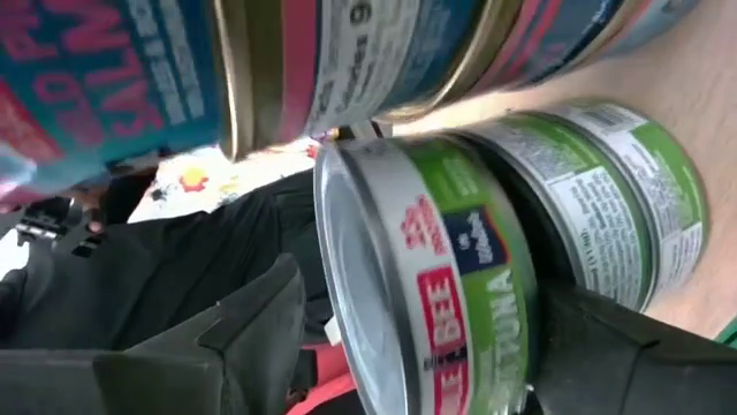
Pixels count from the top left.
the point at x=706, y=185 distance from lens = 11.2 centimeters
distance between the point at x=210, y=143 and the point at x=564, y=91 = 13.1 centimeters
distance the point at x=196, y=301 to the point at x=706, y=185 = 79.1 centimeters
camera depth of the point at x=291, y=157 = 219.5 centimeters
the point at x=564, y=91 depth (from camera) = 14.0 centimeters
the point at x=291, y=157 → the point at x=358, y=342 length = 215.9 centimeters
